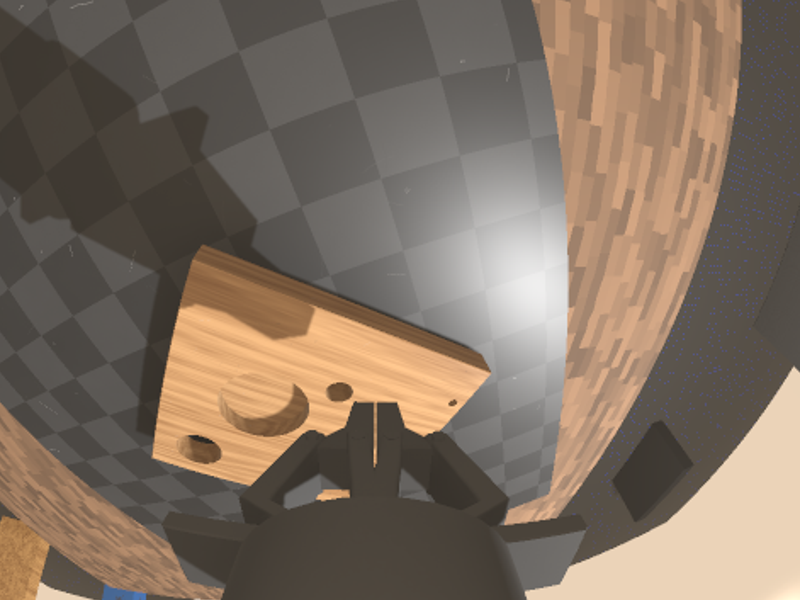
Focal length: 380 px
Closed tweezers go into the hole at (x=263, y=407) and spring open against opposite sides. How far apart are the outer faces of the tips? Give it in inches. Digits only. 2.0
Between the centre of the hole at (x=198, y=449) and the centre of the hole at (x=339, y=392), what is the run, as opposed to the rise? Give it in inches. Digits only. 4.0
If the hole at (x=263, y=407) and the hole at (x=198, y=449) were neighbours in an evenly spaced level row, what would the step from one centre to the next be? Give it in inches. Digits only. 2.4
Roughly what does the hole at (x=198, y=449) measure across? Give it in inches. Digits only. 1.2
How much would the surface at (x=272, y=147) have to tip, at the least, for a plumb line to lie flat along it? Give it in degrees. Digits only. 90
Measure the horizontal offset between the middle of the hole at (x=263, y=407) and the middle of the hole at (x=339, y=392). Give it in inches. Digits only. 1.7
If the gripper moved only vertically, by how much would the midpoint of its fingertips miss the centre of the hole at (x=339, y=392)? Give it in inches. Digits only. 1.0
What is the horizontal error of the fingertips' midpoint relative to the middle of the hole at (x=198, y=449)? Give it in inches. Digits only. 4.9
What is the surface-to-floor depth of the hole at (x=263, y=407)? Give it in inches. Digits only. 0.4
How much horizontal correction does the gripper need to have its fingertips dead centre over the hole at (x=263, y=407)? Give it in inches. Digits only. 2.5
